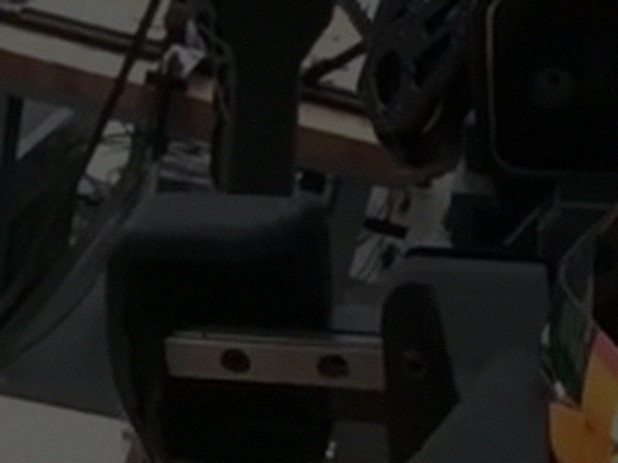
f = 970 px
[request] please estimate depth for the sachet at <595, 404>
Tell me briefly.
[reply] Depth: 8.6 cm.
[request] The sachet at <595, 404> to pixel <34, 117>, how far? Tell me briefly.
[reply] About 181.2 cm.
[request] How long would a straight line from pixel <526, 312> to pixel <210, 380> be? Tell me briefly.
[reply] Around 7.7 cm.
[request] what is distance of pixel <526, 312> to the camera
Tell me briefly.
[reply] It's about 16.9 cm away.
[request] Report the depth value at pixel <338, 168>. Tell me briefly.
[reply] 148.8 cm.
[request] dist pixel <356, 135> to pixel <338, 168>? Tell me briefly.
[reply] Around 5.7 cm.
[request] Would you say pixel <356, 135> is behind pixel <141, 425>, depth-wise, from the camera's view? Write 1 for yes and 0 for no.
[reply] 1
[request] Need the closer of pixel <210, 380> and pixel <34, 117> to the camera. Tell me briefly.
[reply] Going with pixel <210, 380>.
